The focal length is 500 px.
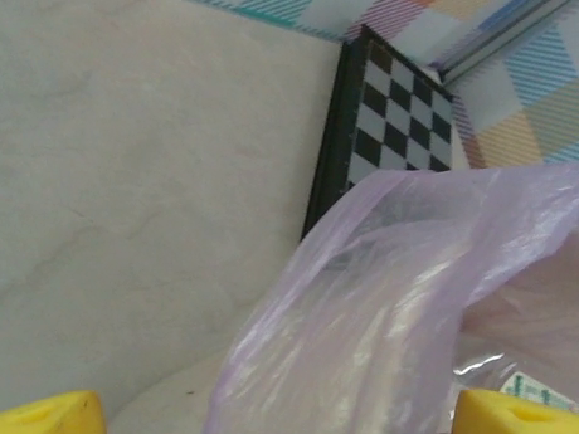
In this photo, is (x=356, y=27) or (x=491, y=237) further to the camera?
(x=356, y=27)

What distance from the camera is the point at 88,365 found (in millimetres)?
351

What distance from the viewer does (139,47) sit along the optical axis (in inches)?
19.09

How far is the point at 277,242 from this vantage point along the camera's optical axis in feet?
1.628

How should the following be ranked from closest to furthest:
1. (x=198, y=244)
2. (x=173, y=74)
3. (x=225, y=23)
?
(x=198, y=244), (x=173, y=74), (x=225, y=23)

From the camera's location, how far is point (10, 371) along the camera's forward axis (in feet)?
1.051

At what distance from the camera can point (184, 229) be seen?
0.440 metres

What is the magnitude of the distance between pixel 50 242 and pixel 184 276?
11.0 centimetres

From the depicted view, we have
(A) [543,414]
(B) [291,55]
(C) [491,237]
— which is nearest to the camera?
(A) [543,414]

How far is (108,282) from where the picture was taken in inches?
15.03

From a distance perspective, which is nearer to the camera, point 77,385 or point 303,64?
point 77,385

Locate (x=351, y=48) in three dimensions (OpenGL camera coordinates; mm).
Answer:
(81, 221, -655)

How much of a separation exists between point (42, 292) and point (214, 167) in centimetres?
20.0

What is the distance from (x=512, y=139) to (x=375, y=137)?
338 mm

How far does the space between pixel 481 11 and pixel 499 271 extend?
0.733 metres

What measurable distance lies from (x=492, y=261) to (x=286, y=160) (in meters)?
0.421

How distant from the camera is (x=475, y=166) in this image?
0.856 meters

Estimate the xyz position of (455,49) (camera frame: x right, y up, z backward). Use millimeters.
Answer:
(273, 277, -830)

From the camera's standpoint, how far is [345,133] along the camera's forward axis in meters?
0.562

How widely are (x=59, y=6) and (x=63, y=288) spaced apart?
26.6 centimetres

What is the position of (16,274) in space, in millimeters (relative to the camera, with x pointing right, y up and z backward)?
(-195, -41, -345)

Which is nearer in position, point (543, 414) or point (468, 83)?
point (543, 414)

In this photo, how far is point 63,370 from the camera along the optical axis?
340 mm
